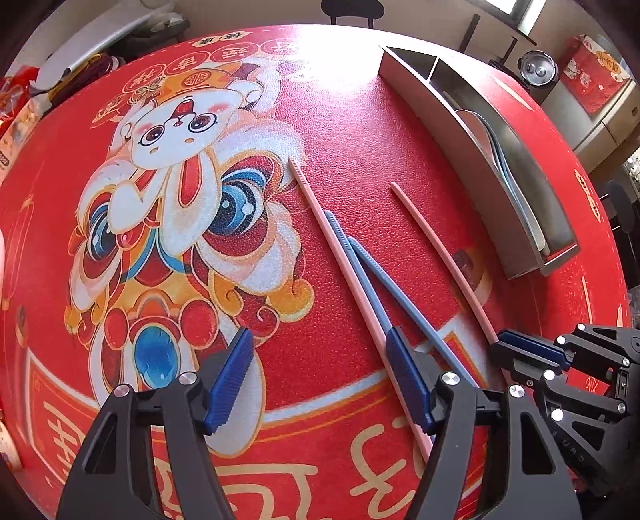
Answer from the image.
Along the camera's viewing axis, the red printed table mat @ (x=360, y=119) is 7 inches out.
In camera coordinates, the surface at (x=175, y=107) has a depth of 7 inches.
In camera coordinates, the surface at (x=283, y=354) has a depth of 5 inches.
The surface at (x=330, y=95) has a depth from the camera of 8 inches.
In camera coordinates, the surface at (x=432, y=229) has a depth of 6 inches.
